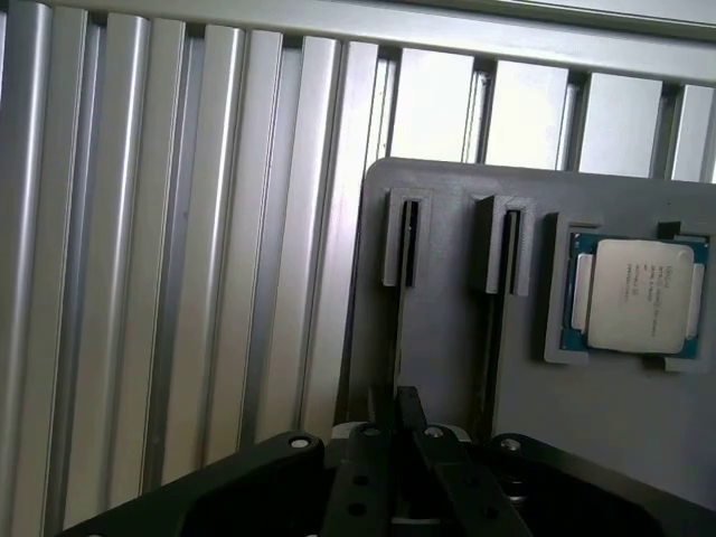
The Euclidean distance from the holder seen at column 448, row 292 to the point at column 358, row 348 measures 1.7 in.
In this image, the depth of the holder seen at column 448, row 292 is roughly 7.0 in.
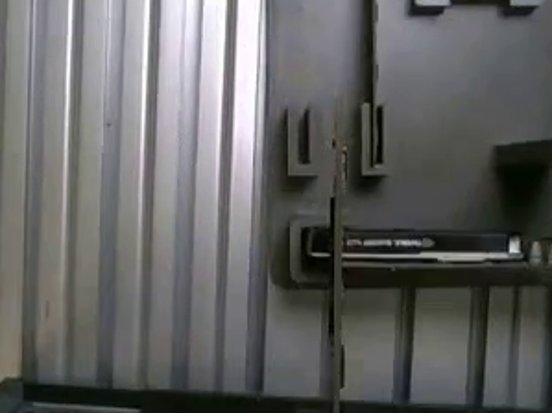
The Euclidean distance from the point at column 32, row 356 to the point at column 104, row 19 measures 7.1 in.
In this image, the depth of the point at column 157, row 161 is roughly 14.9 in.
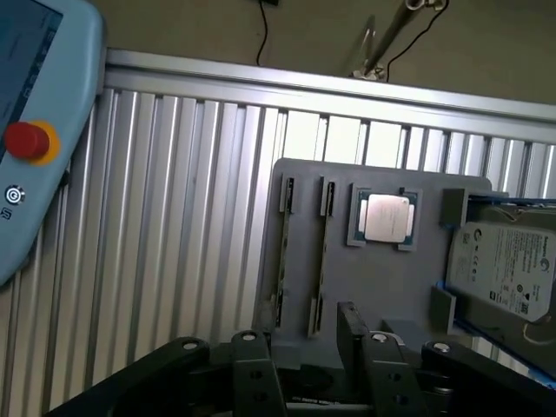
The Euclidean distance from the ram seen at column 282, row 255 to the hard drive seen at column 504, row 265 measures 6.8 in.
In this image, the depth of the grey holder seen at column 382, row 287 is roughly 12.8 in.
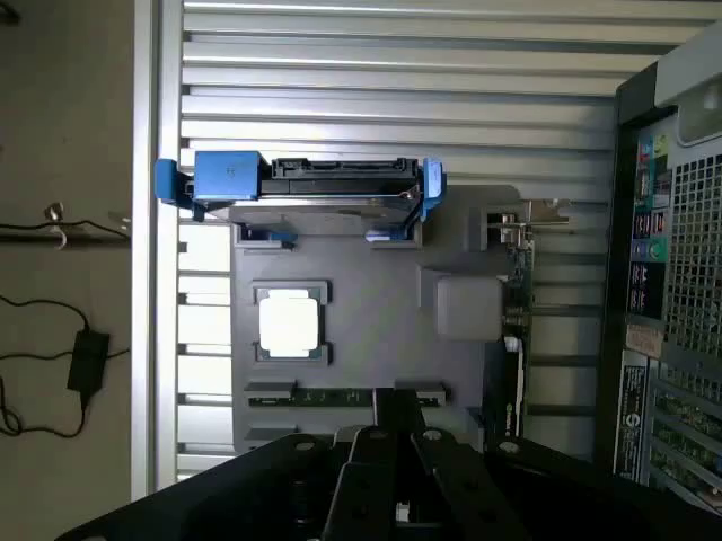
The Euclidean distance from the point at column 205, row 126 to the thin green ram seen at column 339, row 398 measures 9.1 in.
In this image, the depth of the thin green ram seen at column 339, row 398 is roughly 13.1 in.
